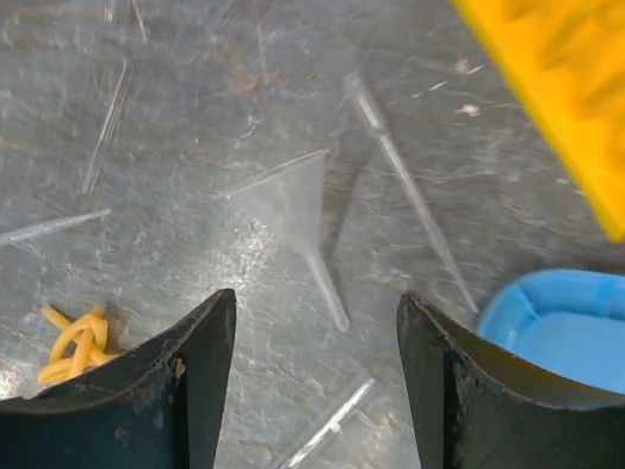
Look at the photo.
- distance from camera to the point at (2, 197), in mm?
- Around 332 mm.
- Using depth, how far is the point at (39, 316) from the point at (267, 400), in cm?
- Around 17.2 cm.
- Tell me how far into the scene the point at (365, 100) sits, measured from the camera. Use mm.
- Around 277 mm.
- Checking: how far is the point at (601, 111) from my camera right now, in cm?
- Around 23.7 cm.
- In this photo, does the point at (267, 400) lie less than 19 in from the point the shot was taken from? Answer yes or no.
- Yes.
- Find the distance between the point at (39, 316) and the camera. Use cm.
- Around 32.5 cm.
